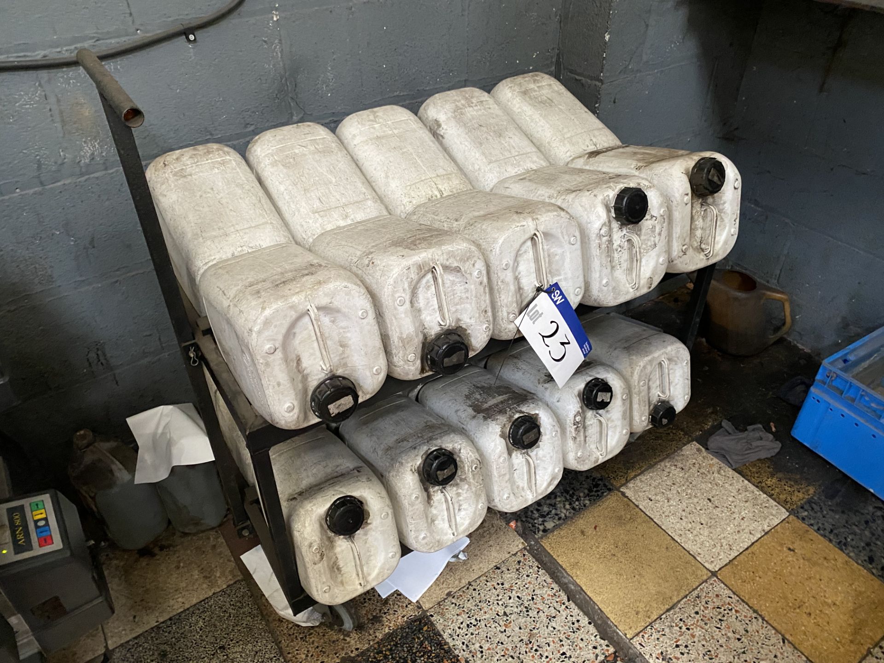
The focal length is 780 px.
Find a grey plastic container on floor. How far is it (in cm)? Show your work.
Location: (116, 491)
Opposite edges: (77, 433), (150, 541)
Span in the image = √((150 - 77)² + (541 - 433)²) = 130 px
True span ≈ 25.0 cm
Depth = focal length · true span / span in the image = 780 · 25.0 / 130 = 150.0 cm
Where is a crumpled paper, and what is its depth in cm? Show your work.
Location: (419, 571)
Opposite edges: (381, 596), (468, 539)
Span in the image = √((468 - 381)² + (596 - 539)²) = 104 px
True span ≈ 19.9 cm
Depth = focal length · true span / span in the image = 780 · 19.9 / 104 = 149.2 cm
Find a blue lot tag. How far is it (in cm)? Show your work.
Location: (554, 333)
Opposite edges: (540, 293), (570, 375)
Span in the image = √((570 - 540)² + (375 - 293)²) = 87 px
True span ≈ 13.1 cm
Depth = focal length · true span / span in the image = 780 · 13.1 / 87 = 117.4 cm
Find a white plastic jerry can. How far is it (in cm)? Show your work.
Location: (267, 293)
Opposite edges: (171, 153), (349, 413)
Span in the image = √((349 - 171)² + (413 - 153)²) = 315 px
True span ≈ 41.8 cm
Depth = focal length · true span / span in the image = 780 · 41.8 / 315 = 103.5 cm
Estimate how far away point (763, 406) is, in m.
1.878
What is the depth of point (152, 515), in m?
1.545
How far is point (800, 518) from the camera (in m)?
1.595
